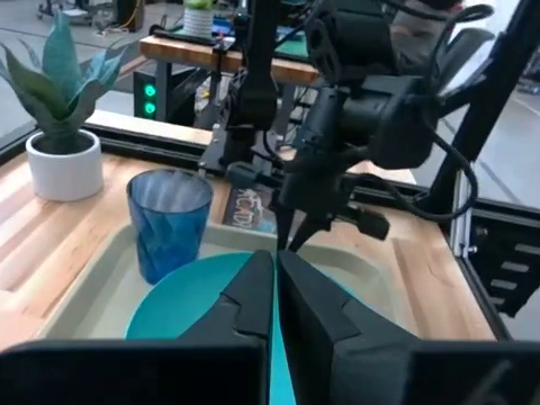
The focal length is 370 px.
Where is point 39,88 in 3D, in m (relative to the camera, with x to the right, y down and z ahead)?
(-0.282, -0.140, 0.428)

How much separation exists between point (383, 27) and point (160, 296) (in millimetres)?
330

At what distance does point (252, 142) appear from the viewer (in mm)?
633

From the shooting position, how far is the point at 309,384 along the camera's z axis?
7.3 centimetres

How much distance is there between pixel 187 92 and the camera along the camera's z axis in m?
2.14

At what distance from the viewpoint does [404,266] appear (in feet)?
1.73

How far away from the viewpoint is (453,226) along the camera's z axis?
59.7cm

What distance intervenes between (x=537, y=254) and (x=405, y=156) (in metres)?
0.52

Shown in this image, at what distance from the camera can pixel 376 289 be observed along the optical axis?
455mm

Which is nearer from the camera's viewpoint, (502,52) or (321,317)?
(321,317)

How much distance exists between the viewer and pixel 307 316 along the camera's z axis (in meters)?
0.07

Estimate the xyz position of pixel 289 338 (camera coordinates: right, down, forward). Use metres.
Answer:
(0.005, 0.033, 0.088)

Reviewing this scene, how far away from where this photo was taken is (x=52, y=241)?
0.45 metres

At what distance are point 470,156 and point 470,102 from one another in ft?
0.29

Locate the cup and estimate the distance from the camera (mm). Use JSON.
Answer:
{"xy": [169, 225], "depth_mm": 376}

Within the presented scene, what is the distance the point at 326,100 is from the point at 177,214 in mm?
186

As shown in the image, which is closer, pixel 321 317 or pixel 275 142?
pixel 321 317

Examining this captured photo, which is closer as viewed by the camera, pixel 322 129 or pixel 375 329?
pixel 375 329
